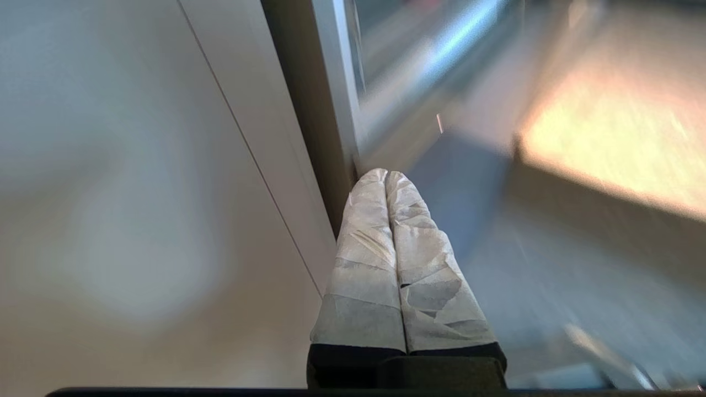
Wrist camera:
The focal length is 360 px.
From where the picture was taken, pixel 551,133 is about 1.4 m away.
